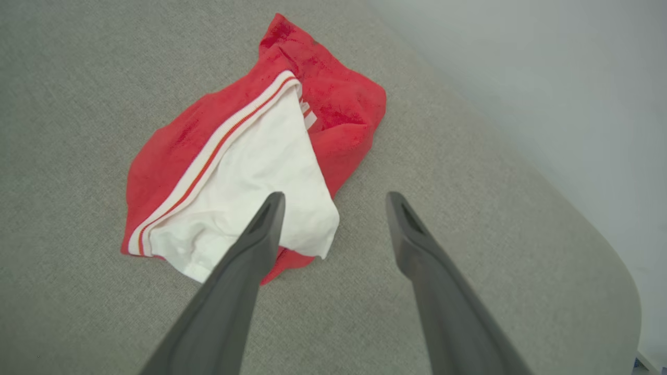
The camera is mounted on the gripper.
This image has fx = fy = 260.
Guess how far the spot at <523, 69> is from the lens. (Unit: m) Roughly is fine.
0.40m
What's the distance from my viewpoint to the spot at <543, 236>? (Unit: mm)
290mm
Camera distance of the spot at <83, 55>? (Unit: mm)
222mm
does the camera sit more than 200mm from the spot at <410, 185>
yep
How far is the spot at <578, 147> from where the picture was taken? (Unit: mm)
418mm
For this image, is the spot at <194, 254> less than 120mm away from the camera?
nope
